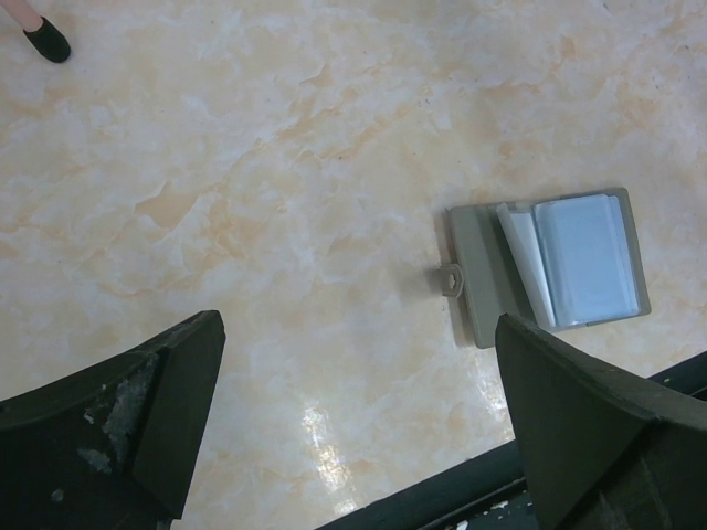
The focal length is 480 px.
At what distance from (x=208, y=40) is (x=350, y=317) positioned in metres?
0.231

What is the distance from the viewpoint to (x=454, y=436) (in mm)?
345

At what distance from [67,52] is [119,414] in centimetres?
34.1

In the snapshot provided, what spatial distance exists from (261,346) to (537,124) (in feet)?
0.917

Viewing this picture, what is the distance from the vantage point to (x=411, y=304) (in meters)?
0.352

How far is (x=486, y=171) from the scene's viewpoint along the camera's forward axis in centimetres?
37.5

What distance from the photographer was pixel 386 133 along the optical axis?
1.200 ft

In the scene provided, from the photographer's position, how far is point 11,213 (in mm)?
318

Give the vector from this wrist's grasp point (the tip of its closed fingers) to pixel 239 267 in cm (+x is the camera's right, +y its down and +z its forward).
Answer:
(-8.1, -1.7, 18.7)

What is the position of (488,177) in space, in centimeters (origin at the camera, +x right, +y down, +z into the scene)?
(10.6, -6.9, 37.4)

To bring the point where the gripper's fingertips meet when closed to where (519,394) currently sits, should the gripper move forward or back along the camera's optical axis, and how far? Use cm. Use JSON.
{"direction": "back", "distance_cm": 2.3}

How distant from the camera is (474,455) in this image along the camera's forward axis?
345mm

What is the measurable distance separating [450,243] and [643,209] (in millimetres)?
173

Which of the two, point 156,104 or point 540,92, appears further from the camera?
point 540,92

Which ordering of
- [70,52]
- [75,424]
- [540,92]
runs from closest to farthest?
[75,424] < [70,52] < [540,92]

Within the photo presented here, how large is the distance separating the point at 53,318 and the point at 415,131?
288 mm

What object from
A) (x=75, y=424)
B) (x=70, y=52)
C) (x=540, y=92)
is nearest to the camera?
(x=75, y=424)

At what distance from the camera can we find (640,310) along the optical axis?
0.371 metres

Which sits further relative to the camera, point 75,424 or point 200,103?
point 200,103

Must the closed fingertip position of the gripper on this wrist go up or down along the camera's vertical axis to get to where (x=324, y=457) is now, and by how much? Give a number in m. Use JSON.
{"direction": "down", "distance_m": 0.114}

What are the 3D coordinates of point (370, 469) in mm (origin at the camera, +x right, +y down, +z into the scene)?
(12, 143, 333)

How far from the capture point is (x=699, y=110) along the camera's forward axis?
0.414m

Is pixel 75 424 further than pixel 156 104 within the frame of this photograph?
No

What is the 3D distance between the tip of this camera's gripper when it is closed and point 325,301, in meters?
0.194

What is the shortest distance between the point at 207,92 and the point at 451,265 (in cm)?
22.0

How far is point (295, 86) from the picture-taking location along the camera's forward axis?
0.360 m

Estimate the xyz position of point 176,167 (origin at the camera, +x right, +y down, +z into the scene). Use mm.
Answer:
(-126, -69, 338)
